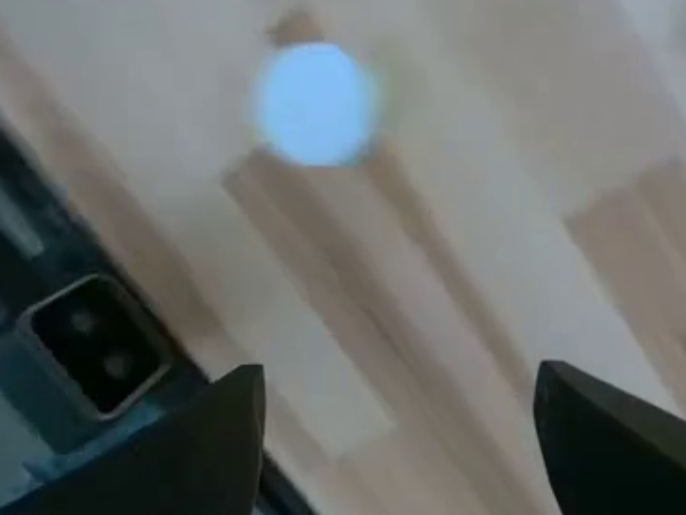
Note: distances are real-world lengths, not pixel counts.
Q: distance between point (521, 96) and point (49, 335)? Tell me briefly. About 0.158m apart.
Guess how far point (414, 247) is from the lens. Tell me briefly. It's about 0.202m away.
For the log: distance between point (647, 465) and point (414, 247)? Tell me briefly. Around 0.136m, point to point.
Depth to point (49, 335), please. Tell me briefly. Estimated at 0.185m.
Please tell me whether point (521, 96) or point (647, 465) is farther from the camera. Tell me briefly. Point (521, 96), by depth.
What is the depth value of point (297, 382)? Tell me briefly. It's 0.228m away.
